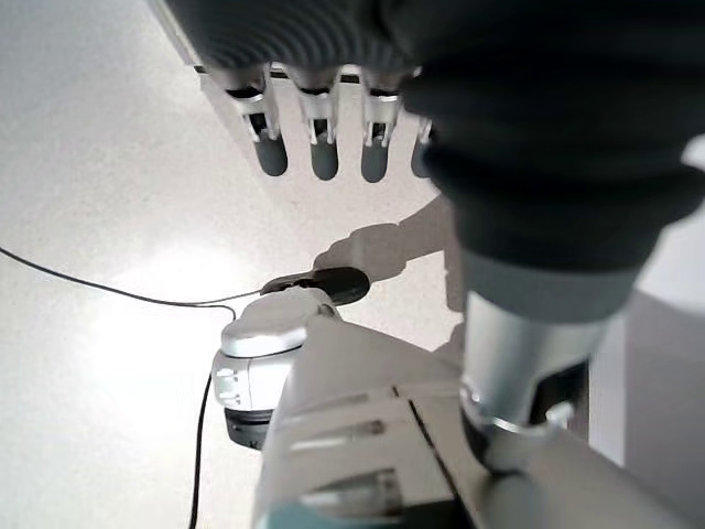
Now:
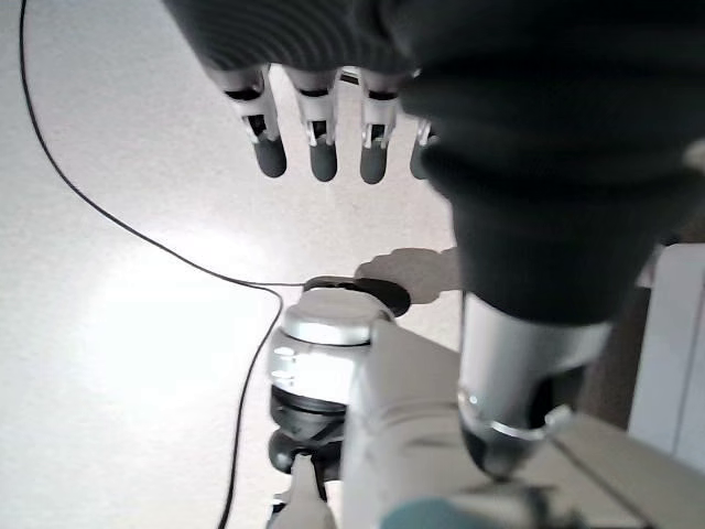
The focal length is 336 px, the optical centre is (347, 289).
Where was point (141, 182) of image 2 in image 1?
[68, 225]
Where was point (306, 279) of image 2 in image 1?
[262, 284]
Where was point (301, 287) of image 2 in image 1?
[257, 294]
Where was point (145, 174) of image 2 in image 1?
[70, 216]
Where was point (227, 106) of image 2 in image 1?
[136, 126]
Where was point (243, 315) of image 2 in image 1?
[208, 335]
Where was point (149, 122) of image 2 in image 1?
[59, 162]
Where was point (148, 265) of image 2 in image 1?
[97, 308]
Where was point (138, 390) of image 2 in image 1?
[121, 433]
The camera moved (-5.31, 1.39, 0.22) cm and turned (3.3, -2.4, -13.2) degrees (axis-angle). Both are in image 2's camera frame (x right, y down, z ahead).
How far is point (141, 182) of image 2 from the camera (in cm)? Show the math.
In image 1: (68, 225)
Lens distortion: small
Corrected for the turn = (68, 225) rotated by (-3.3, 2.4, 13.2) degrees = (113, 189)
Parallax in x = 113 - 141 = -28 px
Pixels from centre = 113 - 347 = -234 px
Depth = (focal length * move right - pixels from centre * move ahead) / parallax = (336 * (-5.31) - (-234) * 0.22) / (-28) = (-1784.16 - (-51.48)) / (-28) = -1732.68 / (-28) = 61.9 cm
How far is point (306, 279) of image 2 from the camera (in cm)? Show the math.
In image 1: (262, 284)
Lens distortion: small
Corrected for the turn = (262, 284) rotated by (-3.3, 2.4, 13.2) degrees = (278, 286)
Parallax in x = 278 - 306 = -28 px
Pixels from centre = 278 - 347 = -69 px
Depth = (focal length * move right - pixels from centre * move ahead) / parallax = (336 * (-5.31) - (-69) * 0.22) / (-28) = (-1784.16 - (-15.18)) / (-28) = -1768.98 / (-28) = 63.2 cm
